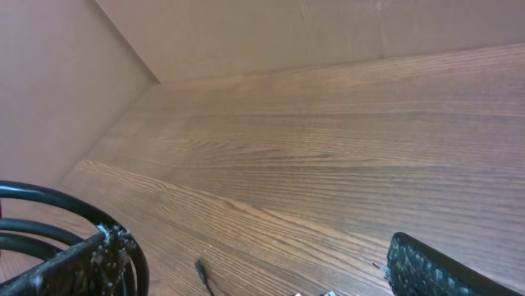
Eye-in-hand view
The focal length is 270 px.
(1) Report the distance the plug at (199, 267) lies ahead of the fingertips along the gripper's heading.
Solution: 22 cm
(2) Gripper needs to face the plug at (199, 267). What's the shift across and up/down?
Solution: left 9 cm, down 26 cm
